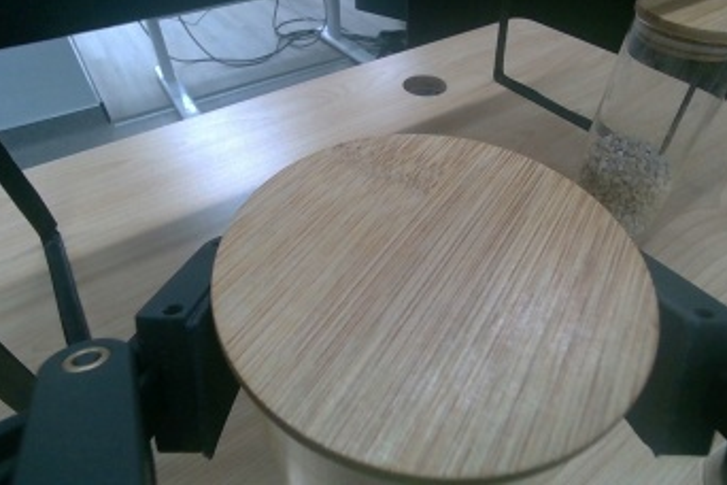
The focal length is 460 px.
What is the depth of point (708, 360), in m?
0.067
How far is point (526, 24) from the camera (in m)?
0.640
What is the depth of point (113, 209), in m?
0.367
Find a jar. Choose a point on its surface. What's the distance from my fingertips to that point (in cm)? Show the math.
Where the fingertips would meet: at (413, 260), depth ≈ 11.4 cm
Jar: at (698, 32), depth ≈ 23.4 cm
Ahead = object depth − fingertip depth = 23.4 − 11.4 = 12.0 cm
Right of the fingertips ≈ 15.6 cm
Down from the fingertips ≈ -10.8 cm
Total distance = √(ahead² + right² + down²) = √(12.0² + 15.6² + (-10.8)²) = 22.4 cm
